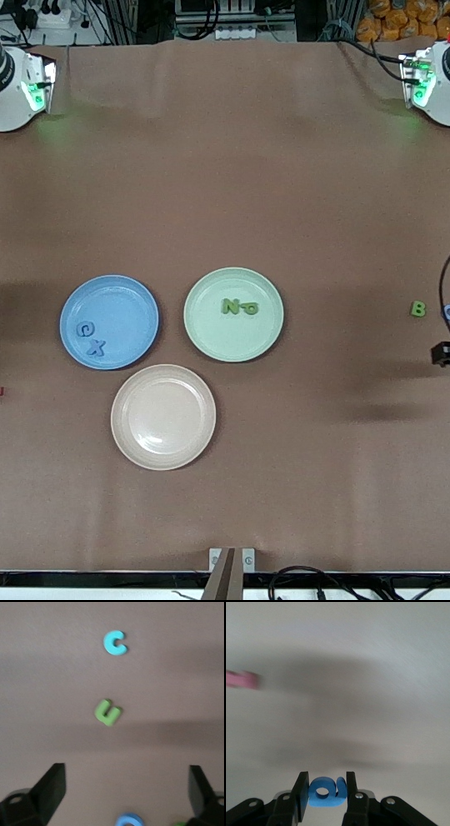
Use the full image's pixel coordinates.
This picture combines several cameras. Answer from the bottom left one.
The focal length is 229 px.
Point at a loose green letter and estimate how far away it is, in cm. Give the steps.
Pixel: (108, 713)
Endpoints: (97, 705), (117, 719)
Apparent size = √((117 − 97)² + (719 − 705)²) = 24 px
Actual size ≈ 2.8 cm
Distance = focal length × actual size / apparent size = 229 × 2.8 / 24 = 26.7 cm
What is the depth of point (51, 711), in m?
0.269
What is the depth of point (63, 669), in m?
0.259
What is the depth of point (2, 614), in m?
0.257
